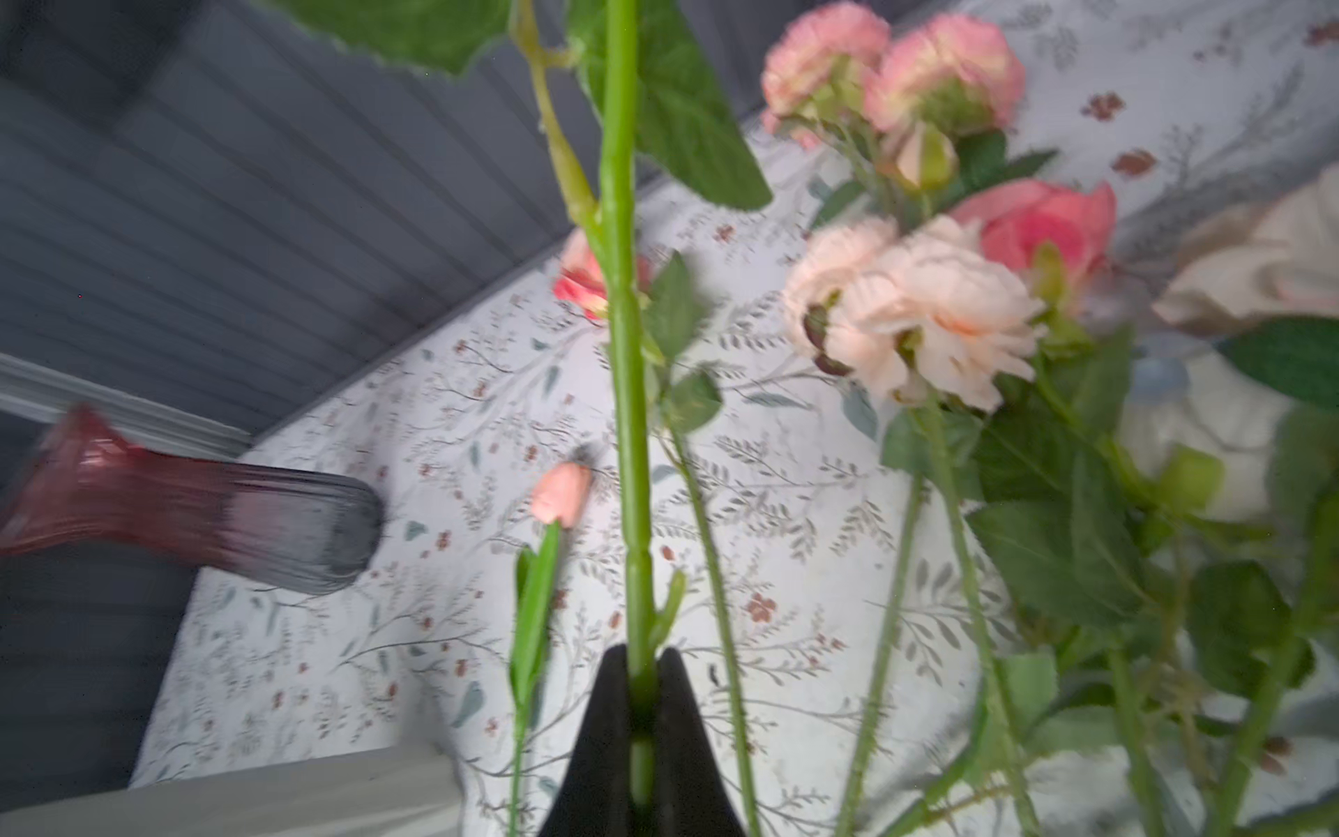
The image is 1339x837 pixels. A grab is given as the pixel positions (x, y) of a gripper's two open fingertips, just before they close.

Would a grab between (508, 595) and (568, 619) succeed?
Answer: Yes

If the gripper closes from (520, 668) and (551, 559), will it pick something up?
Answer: No

